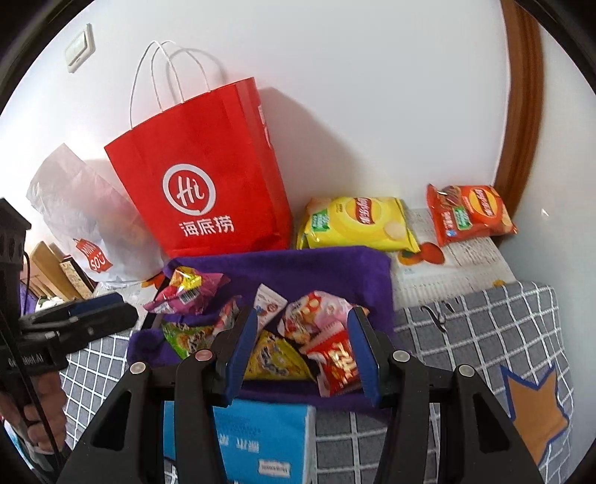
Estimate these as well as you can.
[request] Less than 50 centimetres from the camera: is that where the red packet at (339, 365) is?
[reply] Yes
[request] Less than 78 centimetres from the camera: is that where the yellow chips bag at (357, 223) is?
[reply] Yes
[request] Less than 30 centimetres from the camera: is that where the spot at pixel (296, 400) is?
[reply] Yes
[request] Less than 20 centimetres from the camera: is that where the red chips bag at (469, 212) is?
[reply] No
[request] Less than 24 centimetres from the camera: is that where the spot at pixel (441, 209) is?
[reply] No
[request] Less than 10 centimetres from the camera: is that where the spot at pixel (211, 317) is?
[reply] No
